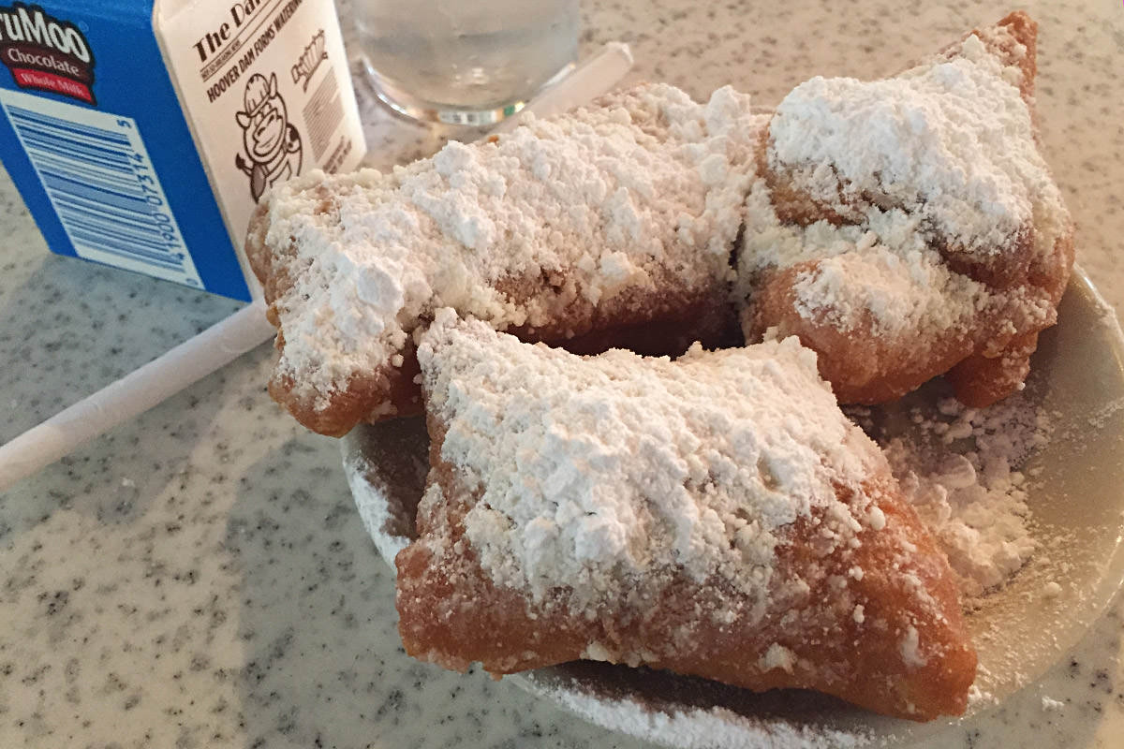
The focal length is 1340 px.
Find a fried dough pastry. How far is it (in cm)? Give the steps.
Position in the image: (670, 525)
Endpoints: (432, 458), (957, 607)
Span in the image = √((957 - 432)² + (607 - 458)²) = 546 px
Actual span ≈ 9.5 cm
Depth = focal length · actual span / span in the image = 1340 · 9.5 / 546 = 23.3 cm
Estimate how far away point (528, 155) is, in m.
0.279
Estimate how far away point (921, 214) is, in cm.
26.9
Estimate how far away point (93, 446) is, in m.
0.326
